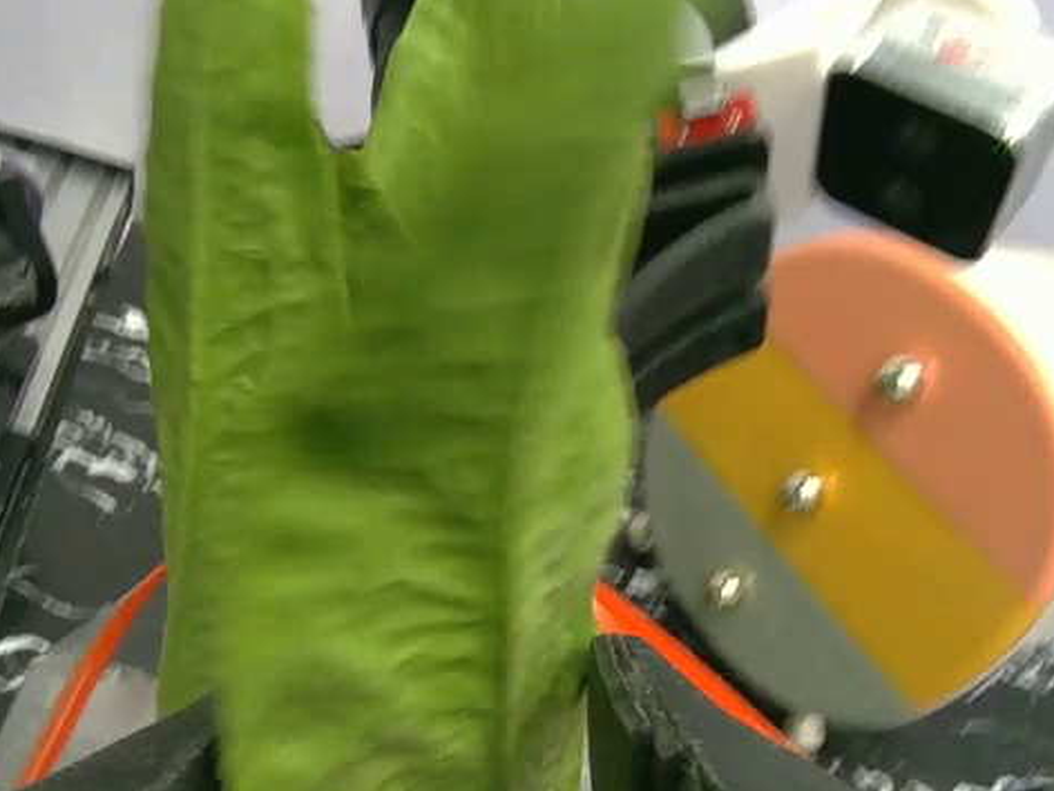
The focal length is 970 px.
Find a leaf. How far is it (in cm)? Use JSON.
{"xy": [391, 401], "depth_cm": 10.1}
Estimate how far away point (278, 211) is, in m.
0.09
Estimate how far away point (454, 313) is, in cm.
9.7
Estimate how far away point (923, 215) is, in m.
0.20
